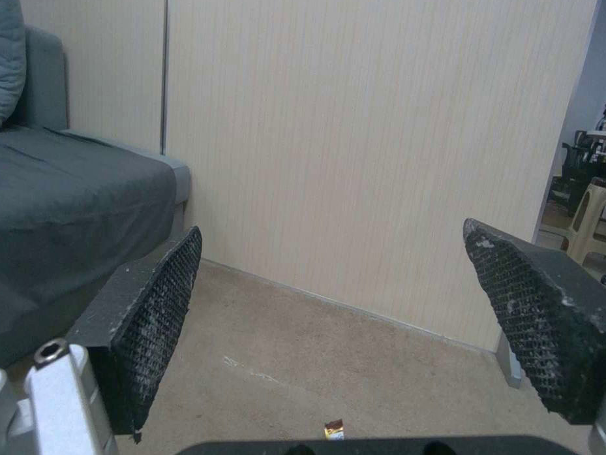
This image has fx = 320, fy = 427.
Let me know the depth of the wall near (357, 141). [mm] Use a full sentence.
The camera sees the wall near (357, 141) at a depth of 1063 millimetres.
